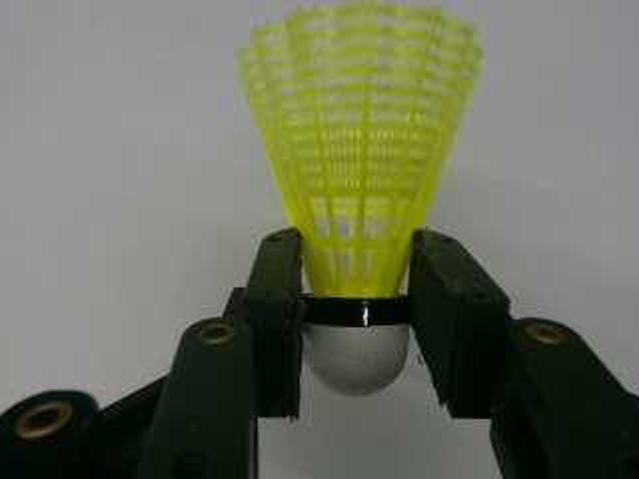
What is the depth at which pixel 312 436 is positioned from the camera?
14.2 cm

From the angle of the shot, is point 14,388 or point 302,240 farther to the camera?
point 14,388

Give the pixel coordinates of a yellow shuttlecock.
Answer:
(358, 130)

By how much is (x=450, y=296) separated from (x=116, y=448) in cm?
5.7

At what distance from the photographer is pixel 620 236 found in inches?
6.78

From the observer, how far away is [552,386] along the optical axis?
5.7 centimetres

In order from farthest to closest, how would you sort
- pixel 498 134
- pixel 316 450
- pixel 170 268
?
pixel 498 134 > pixel 170 268 > pixel 316 450

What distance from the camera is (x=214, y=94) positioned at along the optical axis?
0.207m

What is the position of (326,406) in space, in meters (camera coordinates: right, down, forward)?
(0.002, 0.056, 0.146)

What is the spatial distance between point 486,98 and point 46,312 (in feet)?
0.682

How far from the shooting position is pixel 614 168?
0.186 meters

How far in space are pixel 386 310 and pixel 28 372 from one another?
0.135 metres

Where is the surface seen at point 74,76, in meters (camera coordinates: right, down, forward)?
(-0.121, -0.080, 0.213)

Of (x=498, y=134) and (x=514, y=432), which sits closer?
(x=514, y=432)

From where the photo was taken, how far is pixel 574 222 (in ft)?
0.575

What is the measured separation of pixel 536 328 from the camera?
7.1cm

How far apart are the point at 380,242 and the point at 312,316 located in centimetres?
2.1

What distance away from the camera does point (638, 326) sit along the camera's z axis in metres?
0.156
